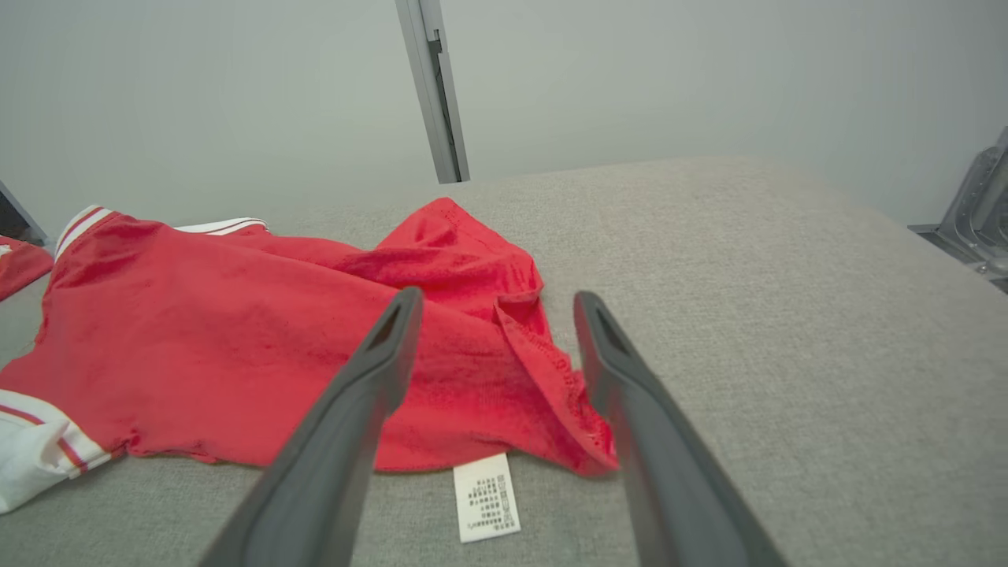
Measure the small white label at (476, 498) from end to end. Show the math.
True size: about 2.5 cm
Opposite edges: (456, 503), (513, 492)
Apparent size = sqrt((513 - 456)^2 + (503 - 492)^2) = 58 px
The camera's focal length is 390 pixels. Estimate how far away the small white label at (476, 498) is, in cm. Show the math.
Distance = focal length * true size / apparent size = 390 * 2.5 / 58 = 16.8 cm
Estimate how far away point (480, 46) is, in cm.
60.7
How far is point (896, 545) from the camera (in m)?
0.13
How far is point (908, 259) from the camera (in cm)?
25.0
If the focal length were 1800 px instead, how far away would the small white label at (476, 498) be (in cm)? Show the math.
Distance = focal length * true size / apparent size = 1800 * 2.5 / 58 = 77.6 cm
